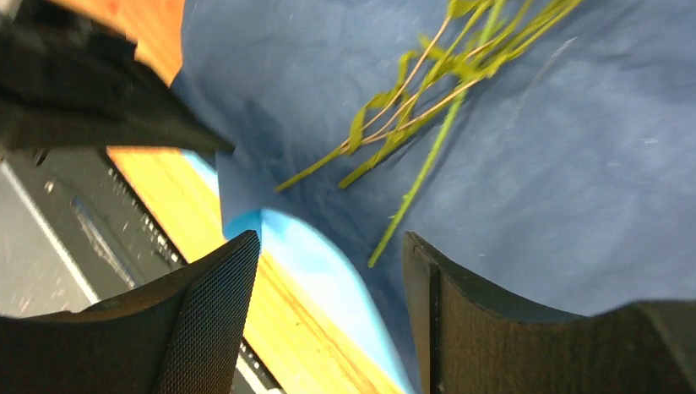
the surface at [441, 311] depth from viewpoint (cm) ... 8.8
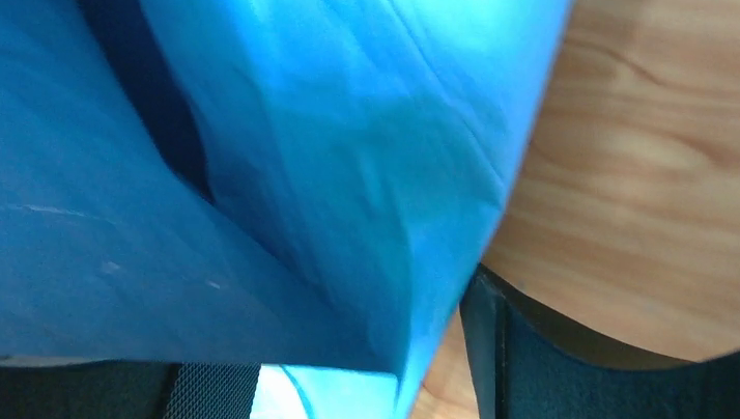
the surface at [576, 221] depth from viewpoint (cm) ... 12.2
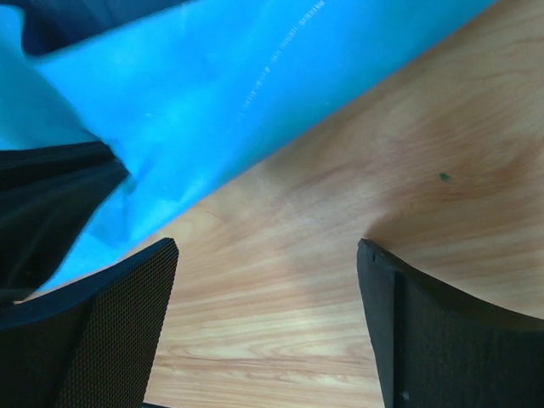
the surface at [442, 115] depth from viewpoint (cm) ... 11.1
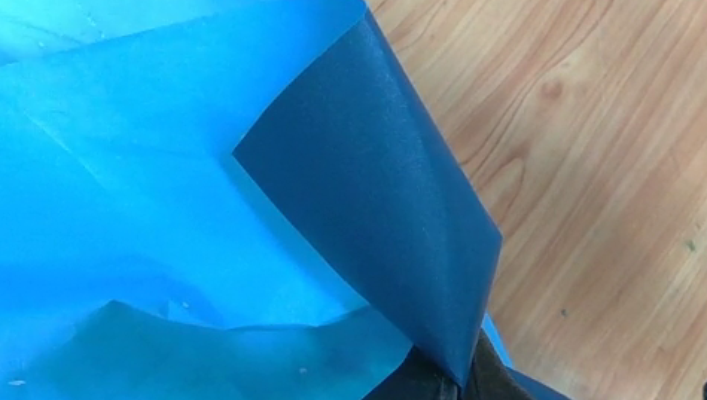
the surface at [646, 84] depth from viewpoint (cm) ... 25.6
